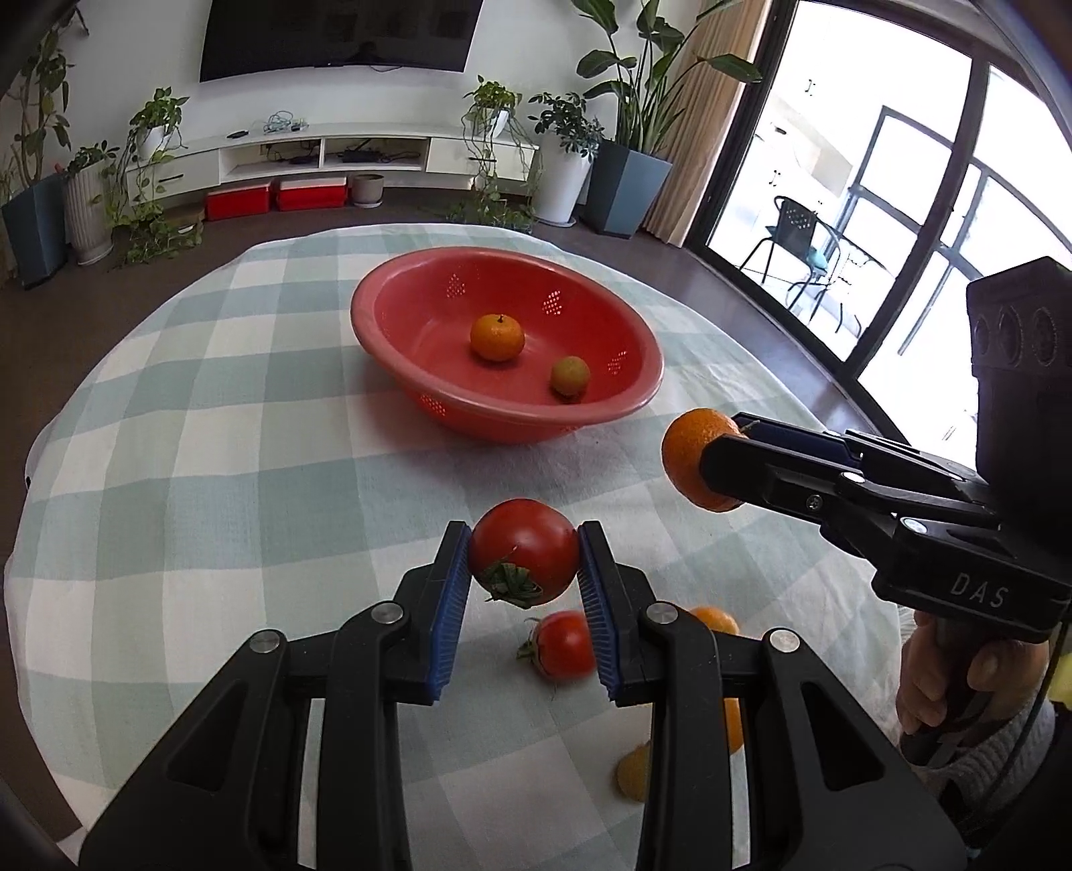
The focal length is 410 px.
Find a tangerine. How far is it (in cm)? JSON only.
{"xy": [496, 337], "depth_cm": 27.7}
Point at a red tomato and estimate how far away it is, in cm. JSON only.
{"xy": [522, 549], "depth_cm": 10.3}
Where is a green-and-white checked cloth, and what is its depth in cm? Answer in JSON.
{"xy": [236, 476], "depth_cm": 17.8}
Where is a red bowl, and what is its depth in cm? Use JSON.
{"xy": [415, 309], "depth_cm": 28.0}
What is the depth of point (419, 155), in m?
1.657
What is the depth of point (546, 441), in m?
0.249
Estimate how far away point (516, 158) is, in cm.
168.9
